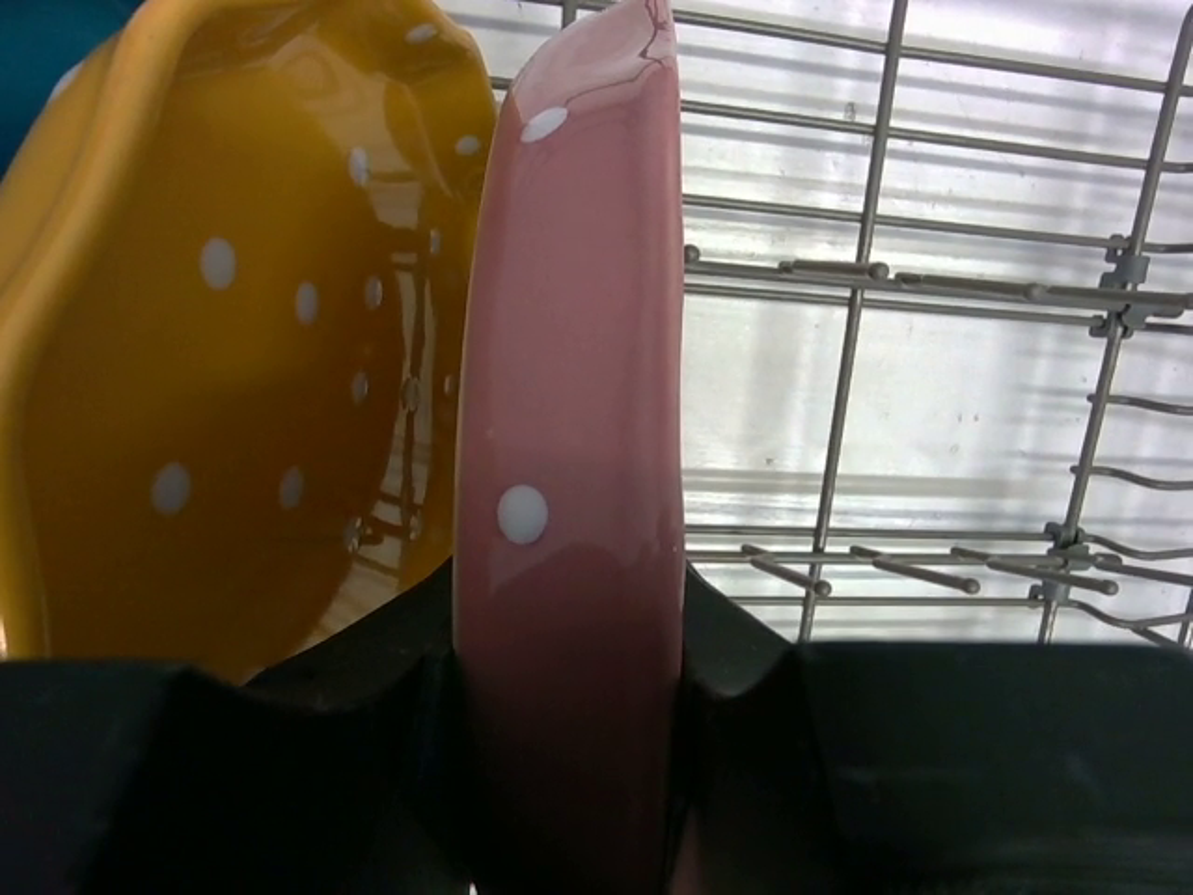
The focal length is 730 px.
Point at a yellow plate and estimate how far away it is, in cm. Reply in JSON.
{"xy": [237, 209], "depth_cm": 11.3}
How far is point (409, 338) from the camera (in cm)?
17.6
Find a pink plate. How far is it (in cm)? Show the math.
Position in the image: (569, 495)
Edge pixels: (459, 446), (677, 446)
Apparent span = 677 - 459 = 218 px
True span ≈ 2.3 cm
Depth = focal length · true span / apparent span = 730 · 2.3 / 218 = 7.7 cm
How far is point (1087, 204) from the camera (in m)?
0.289
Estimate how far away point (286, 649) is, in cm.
14.2
